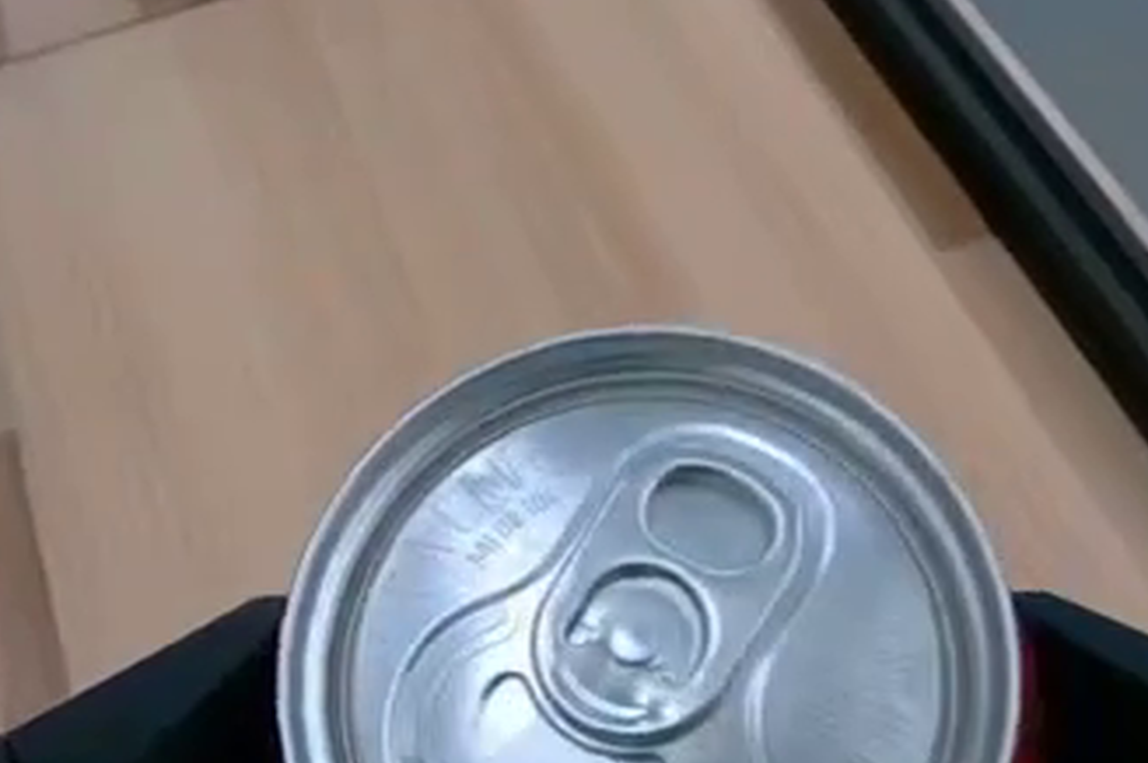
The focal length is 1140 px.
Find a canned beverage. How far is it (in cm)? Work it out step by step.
Pixel: (652, 691)
Endpoints: (281, 694), (1027, 694)
Span in pixels = 1027 - 281 = 746 px
Physical span ≈ 5.4 cm
Depth = focal length · physical span / span in pixels = 1140 · 5.4 / 746 = 8.3 cm
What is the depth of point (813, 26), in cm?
34.4
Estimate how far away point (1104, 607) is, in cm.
21.1
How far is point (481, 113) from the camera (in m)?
0.27
